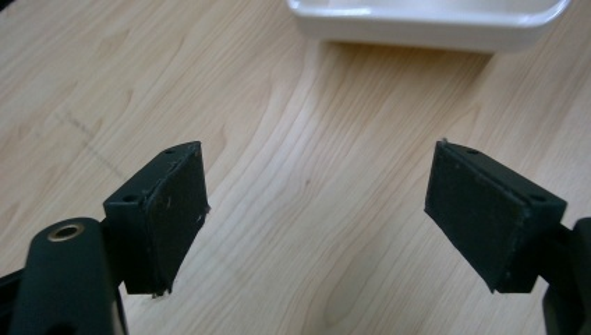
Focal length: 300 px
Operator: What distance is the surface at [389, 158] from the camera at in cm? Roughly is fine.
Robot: 18
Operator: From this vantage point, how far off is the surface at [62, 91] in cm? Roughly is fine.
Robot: 26
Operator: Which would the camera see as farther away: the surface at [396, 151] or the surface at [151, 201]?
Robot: surface at [396, 151]
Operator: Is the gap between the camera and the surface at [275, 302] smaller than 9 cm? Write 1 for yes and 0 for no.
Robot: 0
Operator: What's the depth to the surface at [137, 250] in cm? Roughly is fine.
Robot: 7
